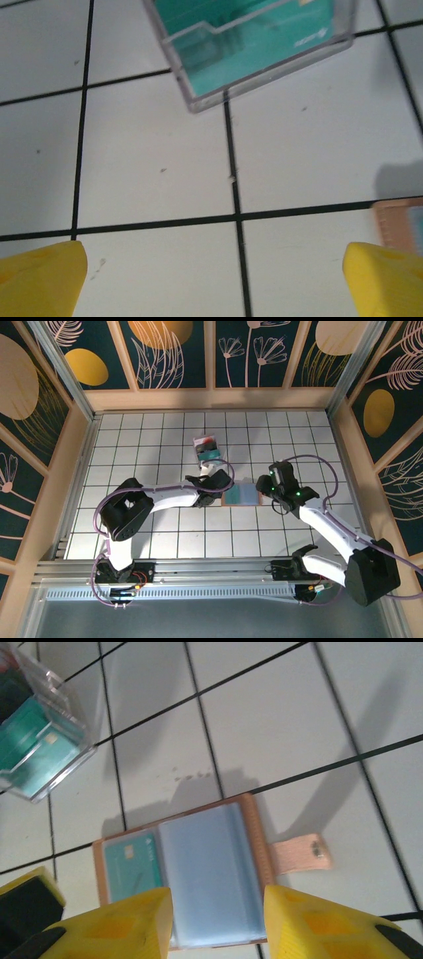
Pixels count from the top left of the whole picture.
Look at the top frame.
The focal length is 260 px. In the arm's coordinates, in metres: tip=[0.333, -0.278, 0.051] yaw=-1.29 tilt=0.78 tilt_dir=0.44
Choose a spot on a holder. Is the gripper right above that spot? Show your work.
Holder: at (400, 221)
Spot straight below the gripper: (227, 250)
Offset right in the image ≈ 0.083 m
Offset up in the image ≈ 0.014 m
Image right, in the arm's axes = (cos(yaw), sin(yaw)) = (cos(-1.29), sin(-1.29)) = (0.277, -0.961)
Image up, in the arm's axes = (-sin(yaw), cos(yaw)) = (0.961, 0.277)
Move = offset right · image right + offset up · image up = 0.083 · (0.277, -0.961) + 0.014 · (0.961, 0.277) = (0.036, -0.076) m
Goal = tip + move = (0.333, -0.278) + (0.036, -0.076) = (0.369, -0.354) m
Distance to move = √(0.036² + (-0.076)²) = 0.084 m
Lined up (within 0.02 m)? 0.084 ≥ 0.02, so no
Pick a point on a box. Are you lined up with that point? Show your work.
Box: at (251, 46)
Spot straight below the gripper: (227, 250)
Offset right in the image ≈ 0.018 m
Offset up in the image ≈ 0.105 m
Image right, in the arm's axes = (cos(yaw), sin(yaw)) = (cos(-1.29), sin(-1.29)) = (0.277, -0.961)
Image up, in the arm's axes = (-sin(yaw), cos(yaw)) = (0.961, 0.277)
Move = offset right · image right + offset up · image up = 0.018 · (0.277, -0.961) + 0.105 · (0.961, 0.277) = (0.106, 0.012) m
Goal = tip + move = (0.333, -0.278) + (0.106, 0.012) = (0.439, -0.266) m
Distance to move = √(0.106² + 0.012²) = 0.107 m
Lined up (within 0.02 m)? 0.107 ≥ 0.02, so no
